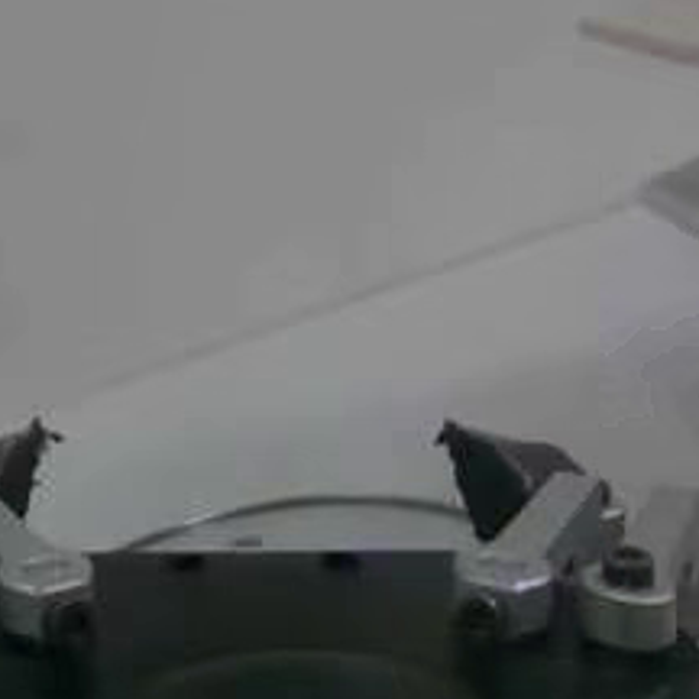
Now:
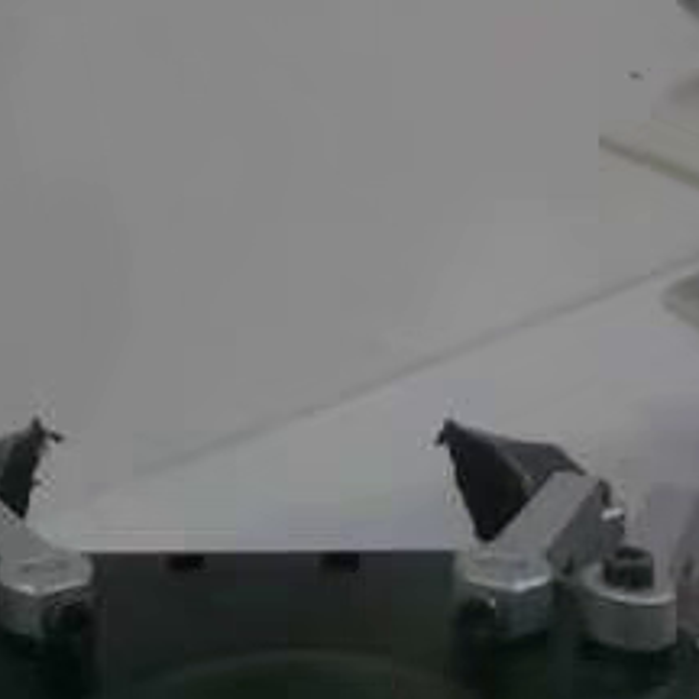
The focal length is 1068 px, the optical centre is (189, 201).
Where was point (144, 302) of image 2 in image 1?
[122, 212]
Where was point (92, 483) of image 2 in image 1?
[73, 399]
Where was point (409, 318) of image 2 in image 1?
[390, 239]
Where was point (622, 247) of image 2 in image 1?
[609, 174]
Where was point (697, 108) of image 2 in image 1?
out of view
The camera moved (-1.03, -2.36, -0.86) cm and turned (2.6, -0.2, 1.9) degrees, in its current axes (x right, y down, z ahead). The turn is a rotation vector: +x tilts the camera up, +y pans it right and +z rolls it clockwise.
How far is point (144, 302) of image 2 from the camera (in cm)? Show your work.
Same point in image 1: (122, 212)
Lens distortion: small
Corrected for the turn = (122, 212) rotated by (-2.6, 0.2, -1.9) degrees = (127, 263)
Parallax in y = 263 - 302 = -39 px
Pixels from centre = 263 - 201 = 62 px
Depth = (focal length * move down - pixels from centre * move ahead) / parallax = (1068 * (-2.36) - 62 * (-0.86)) / (-39) = (-2520.48 - (-53.32)) / (-39) = -2467.16 / (-39) = 63.3 cm
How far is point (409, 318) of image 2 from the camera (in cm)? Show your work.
Same point in image 1: (390, 239)
Lens distortion: small
Corrected for the turn = (390, 239) rotated by (-2.6, 0.2, -1.9) degrees = (396, 281)
Parallax in y = 281 - 318 = -37 px
Pixels from centre = 281 - 201 = 80 px
Depth = (focal length * move down - pixels from centre * move ahead) / parallax = (1068 * (-2.36) - 80 * (-0.86)) / (-37) = (-2520.48 - (-68.8)) / (-37) = -2451.68 / (-37) = 66.3 cm
